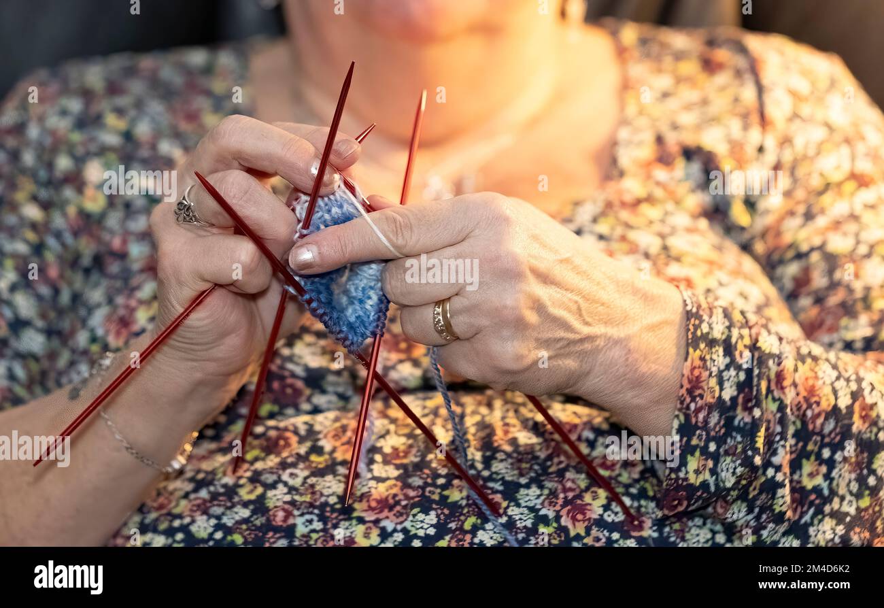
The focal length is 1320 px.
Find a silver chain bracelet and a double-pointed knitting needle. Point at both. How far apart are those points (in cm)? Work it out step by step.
Silver chain bracelet: at (124, 442), depth ≈ 63.9 cm
Double-pointed knitting needle: at (379, 336), depth ≈ 59.2 cm
Difference across the image ≈ 13.6 cm
Depth difference = 63.9 − 59.2 = 4.7 cm
Total distance = √(difference across the image² + depth difference²) = √(13.6² + 4.7²) = 14.4 cm
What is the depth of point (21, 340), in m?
0.729
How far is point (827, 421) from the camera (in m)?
0.629
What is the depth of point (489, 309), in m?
0.573
